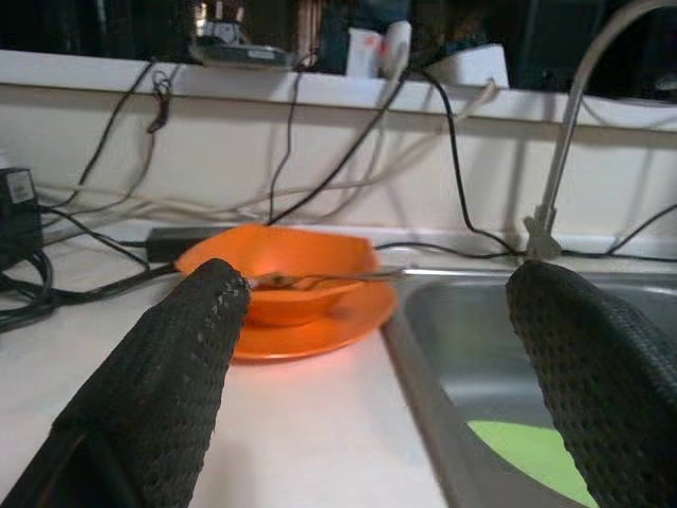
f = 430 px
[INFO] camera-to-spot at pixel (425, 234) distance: 25 inches
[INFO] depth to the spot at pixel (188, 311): 3 inches
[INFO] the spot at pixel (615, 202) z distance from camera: 26 inches
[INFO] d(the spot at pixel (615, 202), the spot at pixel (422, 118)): 14 inches
